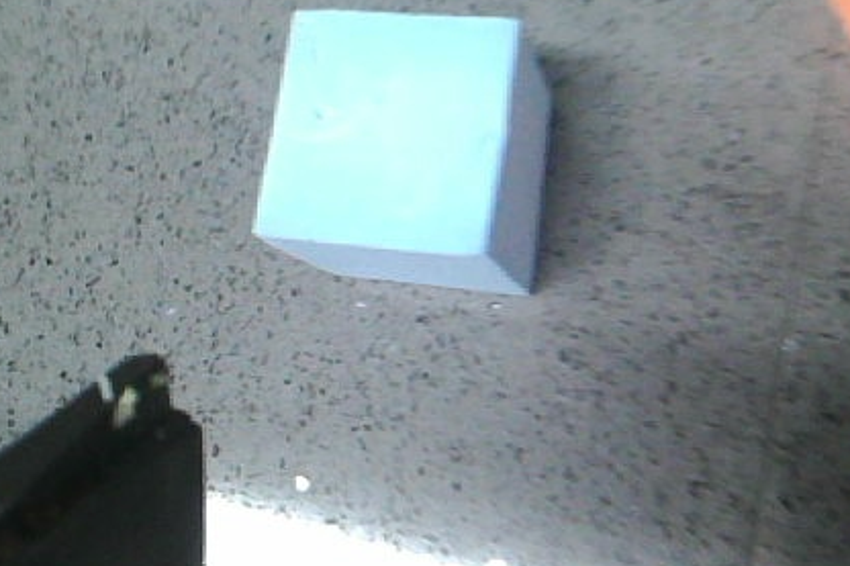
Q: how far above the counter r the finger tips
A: 16.2 cm.
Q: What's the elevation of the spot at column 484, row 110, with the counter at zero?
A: 5.8 cm.
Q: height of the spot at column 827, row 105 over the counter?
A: 0.0 cm.
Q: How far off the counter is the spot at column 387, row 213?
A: 5.9 cm.
